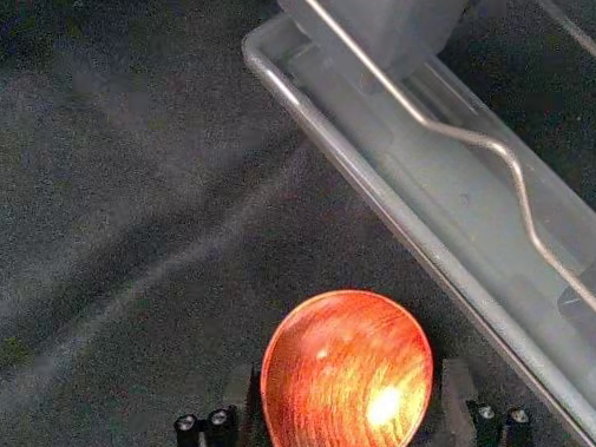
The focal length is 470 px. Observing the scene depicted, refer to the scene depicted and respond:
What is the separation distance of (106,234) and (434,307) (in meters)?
0.146

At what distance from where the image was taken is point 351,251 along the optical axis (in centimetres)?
20.4

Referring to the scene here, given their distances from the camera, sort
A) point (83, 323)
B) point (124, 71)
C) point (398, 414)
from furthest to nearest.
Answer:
point (124, 71) → point (83, 323) → point (398, 414)

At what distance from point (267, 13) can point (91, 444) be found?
0.685 feet

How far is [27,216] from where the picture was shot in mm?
210

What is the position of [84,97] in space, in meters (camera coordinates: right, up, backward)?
(-0.100, 0.059, -0.219)

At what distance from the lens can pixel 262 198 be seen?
0.210 meters

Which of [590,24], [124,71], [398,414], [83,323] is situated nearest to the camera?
[398,414]

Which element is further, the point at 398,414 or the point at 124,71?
the point at 124,71

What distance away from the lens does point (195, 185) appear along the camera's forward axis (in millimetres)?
212

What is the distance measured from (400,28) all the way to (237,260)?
115 mm

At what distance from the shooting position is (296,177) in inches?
8.34

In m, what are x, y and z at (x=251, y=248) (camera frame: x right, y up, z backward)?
(-0.020, -0.011, -0.205)

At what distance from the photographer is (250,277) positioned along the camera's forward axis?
0.665 feet

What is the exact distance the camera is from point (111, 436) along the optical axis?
19.1 centimetres

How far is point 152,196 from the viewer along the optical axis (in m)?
0.210

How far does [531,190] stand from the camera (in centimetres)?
20.4

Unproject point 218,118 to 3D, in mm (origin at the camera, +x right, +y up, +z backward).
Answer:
(-37, 50, -219)

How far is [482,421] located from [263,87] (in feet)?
0.547

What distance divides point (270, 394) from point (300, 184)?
8.9 centimetres

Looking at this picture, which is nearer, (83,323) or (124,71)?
(83,323)

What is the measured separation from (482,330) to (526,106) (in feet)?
0.376
